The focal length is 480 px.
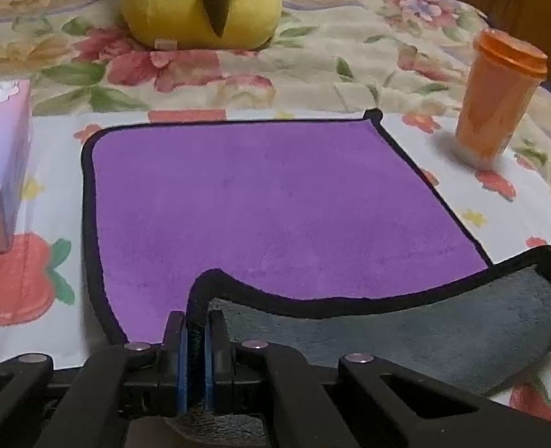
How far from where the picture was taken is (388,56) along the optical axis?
737 millimetres

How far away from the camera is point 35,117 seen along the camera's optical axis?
408 mm

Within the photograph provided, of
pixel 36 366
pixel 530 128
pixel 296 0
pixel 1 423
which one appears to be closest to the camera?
pixel 1 423

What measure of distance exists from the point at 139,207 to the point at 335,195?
0.153m

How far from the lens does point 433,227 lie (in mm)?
373

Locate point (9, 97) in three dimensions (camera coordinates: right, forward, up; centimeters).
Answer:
(-20.1, 31.6, 9.8)

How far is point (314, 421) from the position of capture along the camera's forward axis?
7.2 centimetres

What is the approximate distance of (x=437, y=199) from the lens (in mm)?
405

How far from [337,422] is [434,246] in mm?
302

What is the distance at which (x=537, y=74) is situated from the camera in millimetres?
393

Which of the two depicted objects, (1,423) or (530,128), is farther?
(530,128)

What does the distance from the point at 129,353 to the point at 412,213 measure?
31.9 cm

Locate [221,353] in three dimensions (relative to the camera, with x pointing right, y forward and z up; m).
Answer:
(-0.012, 0.109, -0.030)

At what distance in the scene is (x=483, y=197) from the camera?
43.2 centimetres

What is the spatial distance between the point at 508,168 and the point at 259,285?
13.84 inches

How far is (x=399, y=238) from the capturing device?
13.90 inches

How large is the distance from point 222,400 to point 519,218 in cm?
40.3

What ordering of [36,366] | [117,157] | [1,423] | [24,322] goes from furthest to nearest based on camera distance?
1. [117,157]
2. [24,322]
3. [36,366]
4. [1,423]

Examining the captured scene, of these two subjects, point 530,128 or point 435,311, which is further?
point 530,128

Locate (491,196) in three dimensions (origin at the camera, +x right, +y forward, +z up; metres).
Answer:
(0.214, 0.437, 0.026)

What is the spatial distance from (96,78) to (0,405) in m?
0.514

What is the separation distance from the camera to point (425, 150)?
48.2cm

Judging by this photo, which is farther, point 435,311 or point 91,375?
point 435,311
